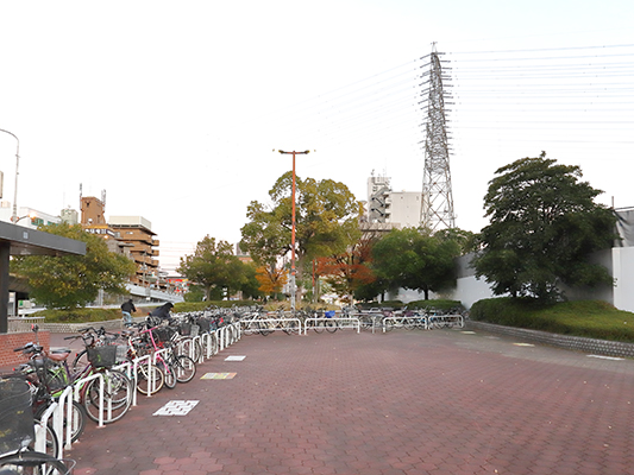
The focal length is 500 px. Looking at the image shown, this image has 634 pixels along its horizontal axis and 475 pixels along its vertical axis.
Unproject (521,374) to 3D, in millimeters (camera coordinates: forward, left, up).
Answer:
(11407, -4630, -3115)

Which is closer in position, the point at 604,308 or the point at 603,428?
the point at 603,428

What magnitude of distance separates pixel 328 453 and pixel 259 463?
0.83 m

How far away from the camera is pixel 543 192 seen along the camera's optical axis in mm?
18372

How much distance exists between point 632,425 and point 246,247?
24748 mm

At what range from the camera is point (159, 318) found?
12462mm

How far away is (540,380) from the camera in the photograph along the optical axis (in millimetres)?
10644

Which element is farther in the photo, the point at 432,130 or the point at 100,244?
the point at 432,130

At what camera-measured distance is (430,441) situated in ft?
20.0

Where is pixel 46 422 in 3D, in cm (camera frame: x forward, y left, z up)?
(445, 246, -169)

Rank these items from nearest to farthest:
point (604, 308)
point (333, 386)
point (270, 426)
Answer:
point (270, 426)
point (333, 386)
point (604, 308)

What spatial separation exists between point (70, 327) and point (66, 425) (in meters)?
19.3

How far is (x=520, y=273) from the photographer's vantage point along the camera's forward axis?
18203mm

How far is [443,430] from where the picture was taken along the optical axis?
6585 mm

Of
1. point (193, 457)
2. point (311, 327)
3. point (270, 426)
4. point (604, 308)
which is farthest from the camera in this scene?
point (311, 327)

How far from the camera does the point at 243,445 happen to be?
18.8 feet

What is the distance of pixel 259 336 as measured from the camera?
2012cm

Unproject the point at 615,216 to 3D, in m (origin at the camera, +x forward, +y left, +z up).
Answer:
(17.77, -10.47, 0.73)

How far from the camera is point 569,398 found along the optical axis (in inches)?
348

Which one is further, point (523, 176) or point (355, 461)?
point (523, 176)

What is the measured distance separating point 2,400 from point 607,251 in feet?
63.6

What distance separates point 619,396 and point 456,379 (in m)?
2.90

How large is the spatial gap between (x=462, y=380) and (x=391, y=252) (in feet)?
82.1
